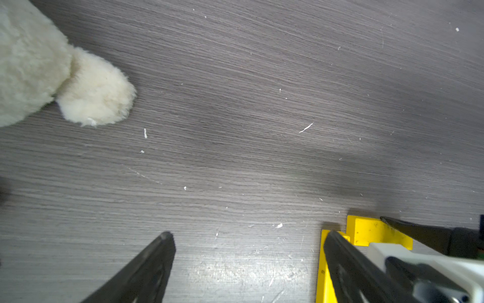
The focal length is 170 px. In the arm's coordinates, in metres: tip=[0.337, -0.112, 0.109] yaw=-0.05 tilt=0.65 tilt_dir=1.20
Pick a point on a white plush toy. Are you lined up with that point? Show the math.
White plush toy: at (46, 67)
Spot straight below the gripper: (225, 208)
Offset right in the picture: about -0.137 m
Offset up in the picture: about 0.107 m
Picture right, in the arm's axes = (cos(yaw), sin(yaw)) = (cos(-0.05), sin(-0.05)) = (0.999, -0.050)
Picture up, in the arm's axes = (-sin(yaw), cos(yaw)) = (0.050, 0.999)
Move = offset right * picture right + offset up * picture up = -0.137 * (0.999, -0.050) + 0.107 * (0.050, 0.999) = (-0.132, 0.114) m
New position = tip + move = (0.337, -0.112) + (-0.132, 0.114) = (0.205, 0.002) m
Distance to move = sqrt((-0.132)^2 + 0.114^2) = 0.174 m
Lined up (within 0.02 m)? 0.174 >= 0.02, so no
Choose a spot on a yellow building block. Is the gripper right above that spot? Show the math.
Yellow building block: at (367, 230)
Spot straight below the gripper: (225, 208)
Offset right in the picture: about 0.169 m
Offset up in the picture: about -0.030 m
Picture right, in the arm's axes = (cos(yaw), sin(yaw)) = (cos(-0.05), sin(-0.05)) = (0.999, -0.050)
Picture up, in the arm's axes = (-sin(yaw), cos(yaw)) = (0.050, 0.999)
Move = offset right * picture right + offset up * picture up = 0.169 * (0.999, -0.050) + (-0.030) * (0.050, 0.999) = (0.167, -0.038) m
New position = tip + move = (0.337, -0.112) + (0.167, -0.038) = (0.504, -0.150) m
Distance to move = sqrt(0.167^2 + (-0.038)^2) = 0.171 m
Lined up (within 0.02 m)? 0.171 >= 0.02, so no
